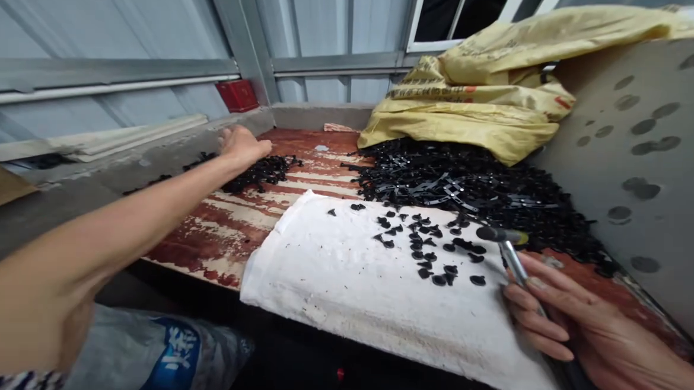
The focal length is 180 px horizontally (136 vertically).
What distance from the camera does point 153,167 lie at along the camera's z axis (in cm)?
42.8

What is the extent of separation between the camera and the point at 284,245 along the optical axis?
0.938 feet

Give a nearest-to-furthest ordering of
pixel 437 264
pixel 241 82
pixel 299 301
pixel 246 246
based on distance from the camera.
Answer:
pixel 299 301
pixel 437 264
pixel 246 246
pixel 241 82

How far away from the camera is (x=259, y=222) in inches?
13.84

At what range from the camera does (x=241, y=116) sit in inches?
27.39

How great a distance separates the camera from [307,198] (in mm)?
380

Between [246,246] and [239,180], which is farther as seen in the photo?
[239,180]

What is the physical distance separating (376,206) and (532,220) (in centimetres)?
27.7

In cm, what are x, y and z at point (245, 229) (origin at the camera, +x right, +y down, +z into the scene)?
(-19.5, 8.7, 33.6)

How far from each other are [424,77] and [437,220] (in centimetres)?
51.1

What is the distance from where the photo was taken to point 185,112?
1.948 ft

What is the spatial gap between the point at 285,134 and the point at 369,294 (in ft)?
2.705

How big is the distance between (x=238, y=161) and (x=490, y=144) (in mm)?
500

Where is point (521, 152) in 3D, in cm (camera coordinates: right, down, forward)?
(39.3, -12.8, 46.4)

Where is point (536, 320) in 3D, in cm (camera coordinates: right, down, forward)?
(18.2, 16.2, 19.7)

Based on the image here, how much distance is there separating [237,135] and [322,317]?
1.147 feet

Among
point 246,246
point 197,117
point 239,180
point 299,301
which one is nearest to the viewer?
point 299,301

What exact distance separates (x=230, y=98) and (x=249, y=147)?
674mm

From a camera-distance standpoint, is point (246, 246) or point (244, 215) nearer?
point (246, 246)

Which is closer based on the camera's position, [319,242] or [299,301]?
[299,301]

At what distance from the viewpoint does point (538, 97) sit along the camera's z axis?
41.6cm

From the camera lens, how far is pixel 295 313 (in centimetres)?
22.0

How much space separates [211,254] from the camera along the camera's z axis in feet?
0.943
